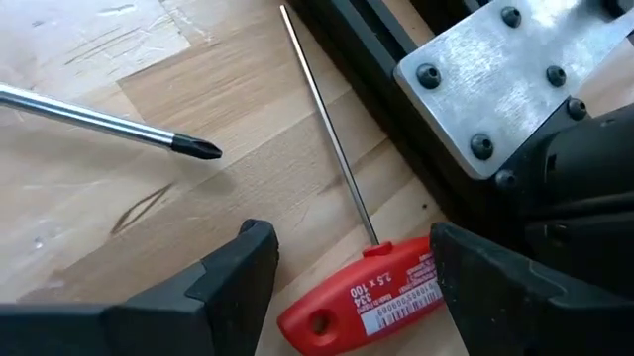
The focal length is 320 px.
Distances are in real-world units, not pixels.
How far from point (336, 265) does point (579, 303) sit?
67mm

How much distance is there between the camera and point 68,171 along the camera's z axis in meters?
0.091

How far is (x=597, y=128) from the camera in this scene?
98mm

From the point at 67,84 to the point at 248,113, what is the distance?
5.4cm

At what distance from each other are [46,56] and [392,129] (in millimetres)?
116

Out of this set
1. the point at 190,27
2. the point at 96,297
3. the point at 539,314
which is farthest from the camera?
the point at 190,27

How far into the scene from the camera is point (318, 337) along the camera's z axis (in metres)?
0.093

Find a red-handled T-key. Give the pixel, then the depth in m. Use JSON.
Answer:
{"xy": [371, 291], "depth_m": 0.097}

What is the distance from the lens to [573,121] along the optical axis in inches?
4.58

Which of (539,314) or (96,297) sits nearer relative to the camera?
(539,314)

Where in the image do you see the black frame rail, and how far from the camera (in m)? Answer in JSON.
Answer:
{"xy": [385, 89], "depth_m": 0.119}

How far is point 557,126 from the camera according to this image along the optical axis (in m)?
0.112

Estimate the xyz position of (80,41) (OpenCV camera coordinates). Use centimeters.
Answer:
(-7.6, -4.3, 9.9)

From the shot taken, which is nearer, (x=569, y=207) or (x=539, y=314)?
(x=539, y=314)

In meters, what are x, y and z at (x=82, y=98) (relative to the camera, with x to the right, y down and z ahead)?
(-0.073, -0.024, 0.096)

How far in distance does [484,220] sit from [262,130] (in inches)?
3.38

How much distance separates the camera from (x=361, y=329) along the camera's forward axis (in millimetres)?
95

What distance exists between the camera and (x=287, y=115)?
0.114 m

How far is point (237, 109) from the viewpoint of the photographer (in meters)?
0.109
